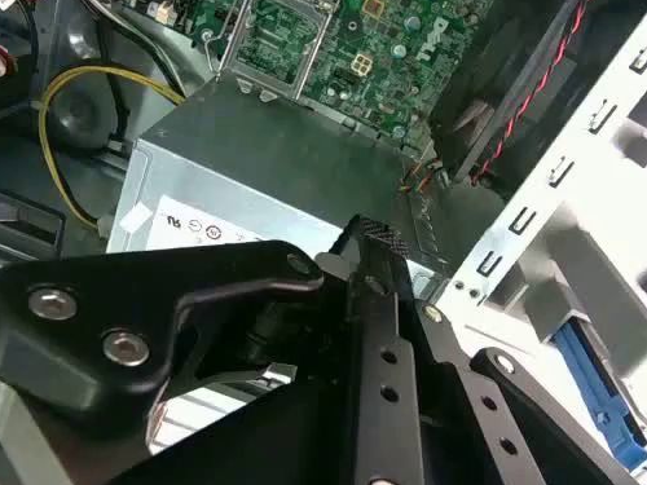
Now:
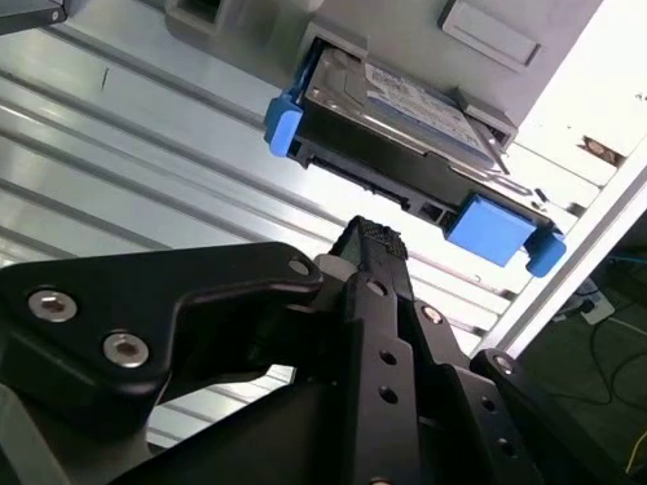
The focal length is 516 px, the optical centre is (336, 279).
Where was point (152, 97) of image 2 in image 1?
hidden
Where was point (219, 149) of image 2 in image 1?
hidden
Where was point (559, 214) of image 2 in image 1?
out of view
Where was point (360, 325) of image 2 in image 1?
on the gripper
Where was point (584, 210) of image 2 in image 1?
out of view
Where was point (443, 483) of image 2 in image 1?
on the gripper
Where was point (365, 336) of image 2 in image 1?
on the gripper
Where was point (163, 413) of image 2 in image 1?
out of view
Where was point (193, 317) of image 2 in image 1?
on the gripper
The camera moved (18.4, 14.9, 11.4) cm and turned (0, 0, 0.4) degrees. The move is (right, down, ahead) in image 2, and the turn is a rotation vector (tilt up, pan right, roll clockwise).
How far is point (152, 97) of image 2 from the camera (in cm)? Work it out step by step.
In image 1: hidden, so can't triangulate
Estimated depth ≈ 32.5 cm
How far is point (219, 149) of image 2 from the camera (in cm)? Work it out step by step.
In image 1: hidden, so can't triangulate
Estimated depth ≈ 34.2 cm
